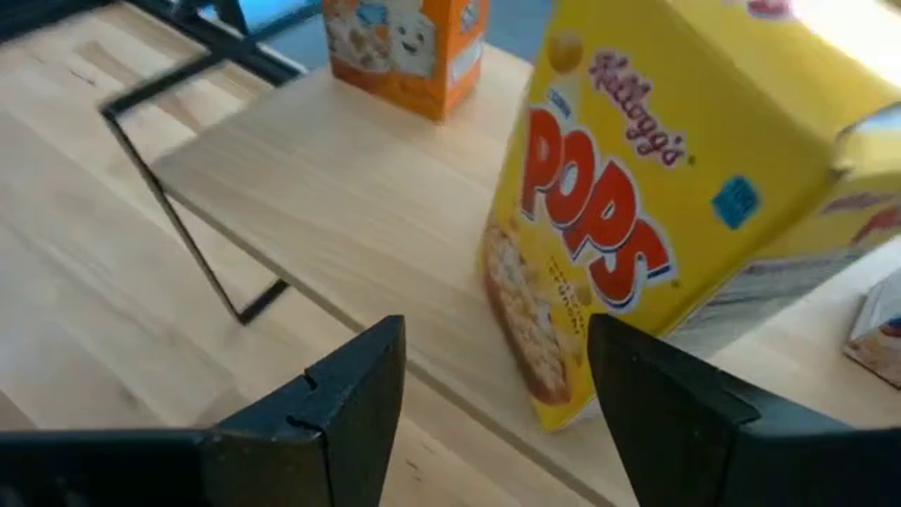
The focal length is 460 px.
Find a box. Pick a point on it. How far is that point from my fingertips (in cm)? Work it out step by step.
Where the fingertips would meet: at (503, 331), depth ≈ 10.9 cm
Box: at (404, 42), depth ≈ 21.2 cm
Ahead = object depth - fingertip depth = 21.2 - 10.9 = 10.3 cm
Right of the fingertips ≈ -3.6 cm
Down from the fingertips ≈ -11.7 cm
Total distance = √(ahead² + right² + down²) = √(10.3² + (-3.6)² + (-11.7)²) = 16.0 cm
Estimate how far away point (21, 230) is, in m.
0.348
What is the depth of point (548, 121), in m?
0.116
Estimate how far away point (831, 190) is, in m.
0.060
